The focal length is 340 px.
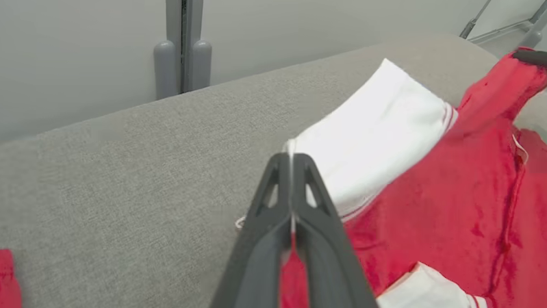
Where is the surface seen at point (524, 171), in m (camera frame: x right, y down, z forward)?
(0.316, 0.023, 0.394)

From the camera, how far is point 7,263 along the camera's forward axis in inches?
8.34

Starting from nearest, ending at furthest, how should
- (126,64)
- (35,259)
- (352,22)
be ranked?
1. (35,259)
2. (126,64)
3. (352,22)

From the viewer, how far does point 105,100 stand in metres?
0.641

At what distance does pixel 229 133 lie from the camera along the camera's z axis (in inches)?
13.52

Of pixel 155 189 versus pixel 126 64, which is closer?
pixel 155 189

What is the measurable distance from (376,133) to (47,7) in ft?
1.686

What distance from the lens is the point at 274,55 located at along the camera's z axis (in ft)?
2.609

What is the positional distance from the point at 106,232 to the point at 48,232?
3.8 cm

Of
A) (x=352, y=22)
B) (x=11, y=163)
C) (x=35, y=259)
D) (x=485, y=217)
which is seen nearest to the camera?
(x=35, y=259)

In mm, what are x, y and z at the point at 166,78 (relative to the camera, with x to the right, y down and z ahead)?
(-212, -150, 670)

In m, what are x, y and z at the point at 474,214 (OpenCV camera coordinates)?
(0.213, 0.065, 0.340)

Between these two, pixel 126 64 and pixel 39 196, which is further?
pixel 126 64

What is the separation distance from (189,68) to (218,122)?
0.373 metres

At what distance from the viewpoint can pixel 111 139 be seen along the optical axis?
0.314m

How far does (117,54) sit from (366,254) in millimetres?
531

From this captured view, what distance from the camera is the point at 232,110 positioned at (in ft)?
1.215

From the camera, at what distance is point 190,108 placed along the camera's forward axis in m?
0.362

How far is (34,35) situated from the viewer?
485 millimetres

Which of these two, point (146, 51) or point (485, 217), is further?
point (146, 51)

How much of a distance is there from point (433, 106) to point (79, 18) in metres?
0.529

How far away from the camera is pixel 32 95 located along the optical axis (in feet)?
1.804

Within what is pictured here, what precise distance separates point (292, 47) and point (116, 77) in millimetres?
404
